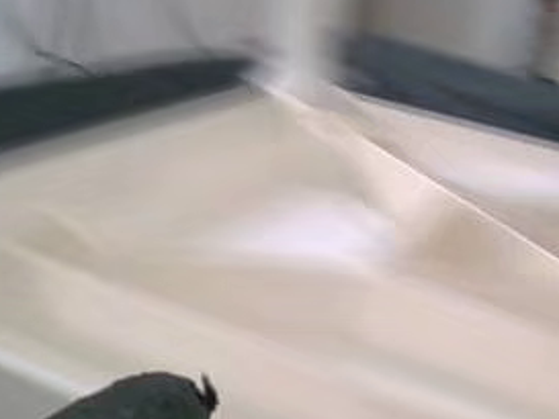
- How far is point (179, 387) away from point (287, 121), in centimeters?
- 38 centimeters
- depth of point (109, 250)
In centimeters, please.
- 31 centimeters
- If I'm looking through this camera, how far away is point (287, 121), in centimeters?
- 46 centimeters
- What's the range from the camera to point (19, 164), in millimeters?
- 371 millimeters
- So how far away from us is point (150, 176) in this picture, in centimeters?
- 38 centimeters
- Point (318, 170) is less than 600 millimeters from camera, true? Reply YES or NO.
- YES
